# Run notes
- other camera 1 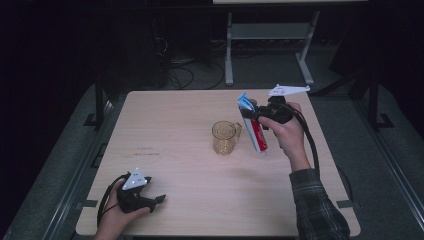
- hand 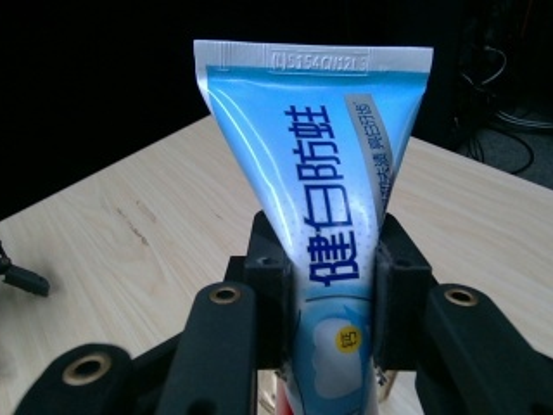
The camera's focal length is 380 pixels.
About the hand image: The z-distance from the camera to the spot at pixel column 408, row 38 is 49.9 inches.
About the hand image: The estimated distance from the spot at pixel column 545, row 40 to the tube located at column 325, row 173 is 70.3 inches.
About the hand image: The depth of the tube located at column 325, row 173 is 3.4 inches.
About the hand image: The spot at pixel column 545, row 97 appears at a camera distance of 57.7 inches.
